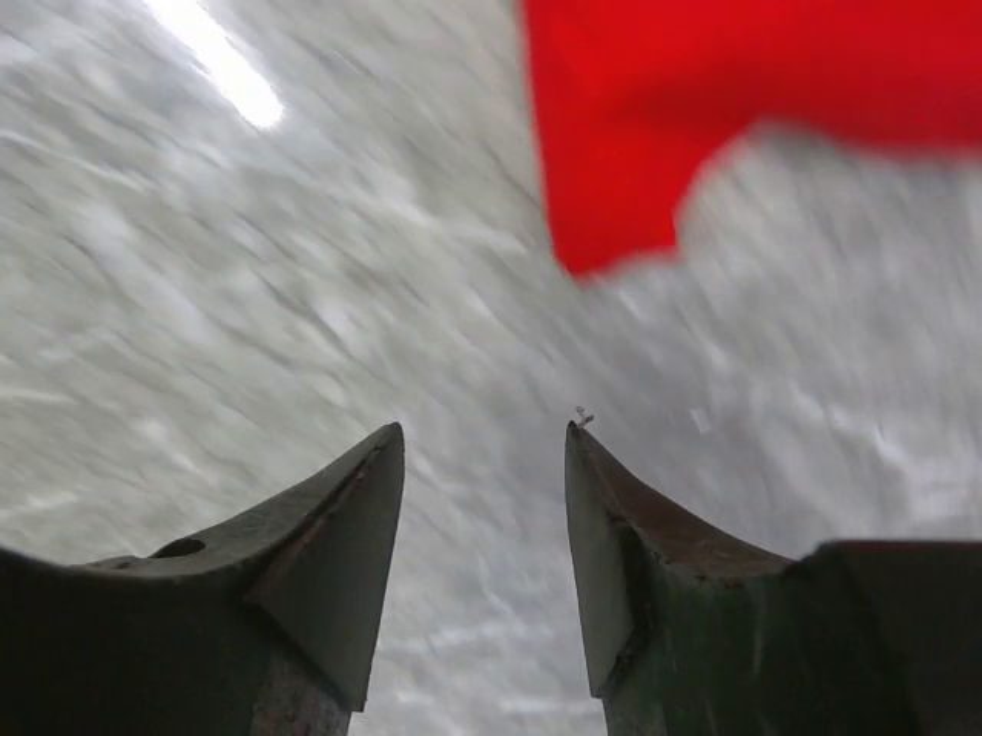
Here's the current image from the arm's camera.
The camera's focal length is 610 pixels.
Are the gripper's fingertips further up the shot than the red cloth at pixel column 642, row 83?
No.
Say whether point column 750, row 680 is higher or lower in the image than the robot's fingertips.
In the image, point column 750, row 680 appears lower than the robot's fingertips.
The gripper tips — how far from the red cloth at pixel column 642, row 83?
The fingertips are 9.6 centimetres from the red cloth at pixel column 642, row 83.
